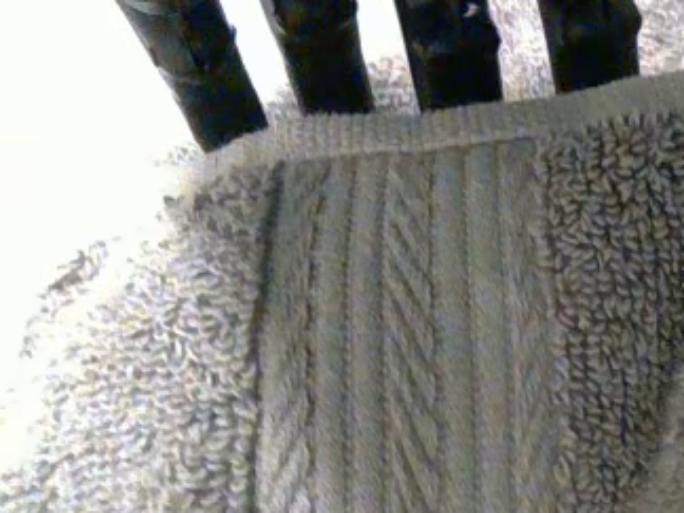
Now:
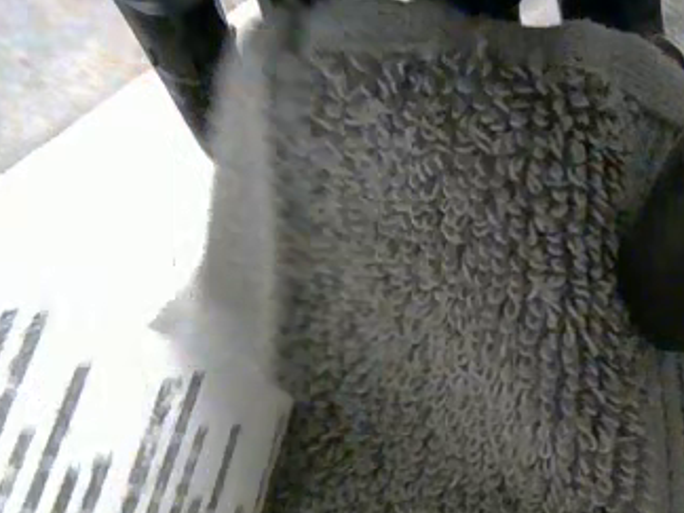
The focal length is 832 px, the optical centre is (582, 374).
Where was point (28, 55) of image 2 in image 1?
out of view
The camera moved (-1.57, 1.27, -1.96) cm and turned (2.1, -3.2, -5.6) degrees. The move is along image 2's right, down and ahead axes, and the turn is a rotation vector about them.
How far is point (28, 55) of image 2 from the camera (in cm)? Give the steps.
Same point in image 1: out of view, so can't triangulate
Estimated depth ~ 59.5 cm
